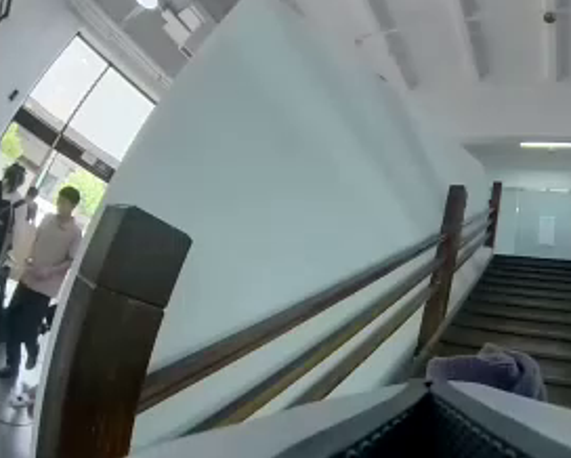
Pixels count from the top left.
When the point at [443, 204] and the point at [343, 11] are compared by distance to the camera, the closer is the point at [443, 204].
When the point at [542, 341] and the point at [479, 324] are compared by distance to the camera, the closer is the point at [542, 341].
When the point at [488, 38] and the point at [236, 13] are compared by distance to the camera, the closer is the point at [236, 13].
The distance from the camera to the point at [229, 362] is 3.0 ft.
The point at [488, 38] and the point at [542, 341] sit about 15.5 ft from each other.
